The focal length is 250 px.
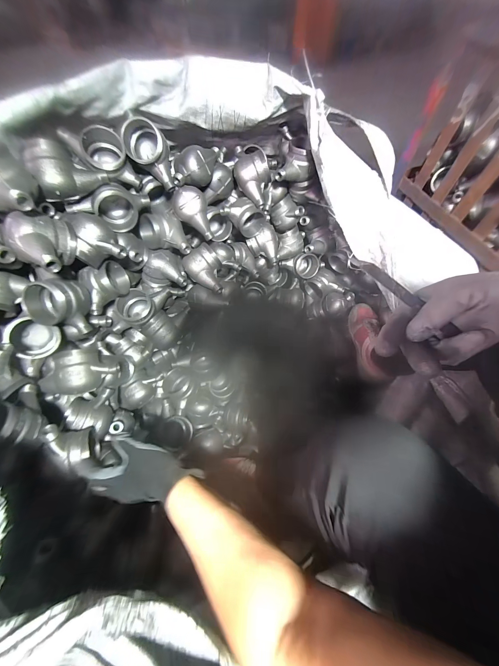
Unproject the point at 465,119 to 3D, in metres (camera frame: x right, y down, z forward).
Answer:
(0.552, -0.547, 0.635)

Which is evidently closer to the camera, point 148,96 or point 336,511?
point 336,511

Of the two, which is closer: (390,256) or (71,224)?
(71,224)

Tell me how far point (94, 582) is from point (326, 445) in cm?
43.3

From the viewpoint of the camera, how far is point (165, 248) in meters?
0.610

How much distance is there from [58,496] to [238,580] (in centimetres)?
43.7

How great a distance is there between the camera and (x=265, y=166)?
59.6cm

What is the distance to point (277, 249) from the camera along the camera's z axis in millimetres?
731

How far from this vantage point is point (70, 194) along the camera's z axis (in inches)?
17.79

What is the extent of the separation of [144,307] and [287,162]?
503 mm

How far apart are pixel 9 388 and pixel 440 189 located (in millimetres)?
1150

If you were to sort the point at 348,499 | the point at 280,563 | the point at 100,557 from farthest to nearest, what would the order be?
the point at 100,557, the point at 280,563, the point at 348,499

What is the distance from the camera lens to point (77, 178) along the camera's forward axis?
1.455 ft

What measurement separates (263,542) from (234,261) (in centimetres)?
59.6

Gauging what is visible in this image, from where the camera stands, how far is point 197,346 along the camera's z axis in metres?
0.732

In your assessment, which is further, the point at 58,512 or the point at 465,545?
the point at 58,512

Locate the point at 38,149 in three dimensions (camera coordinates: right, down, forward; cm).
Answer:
(-35.6, -30.9, 41.1)

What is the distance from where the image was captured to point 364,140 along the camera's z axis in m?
0.531

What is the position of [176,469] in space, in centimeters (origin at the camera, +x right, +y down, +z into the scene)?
(-9.2, 17.2, 31.1)

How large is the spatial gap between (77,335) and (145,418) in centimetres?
27.0

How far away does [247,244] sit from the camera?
2.356 feet

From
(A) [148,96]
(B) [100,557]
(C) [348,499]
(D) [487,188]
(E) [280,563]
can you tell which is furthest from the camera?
(D) [487,188]

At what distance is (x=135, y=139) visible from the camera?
50.9 centimetres
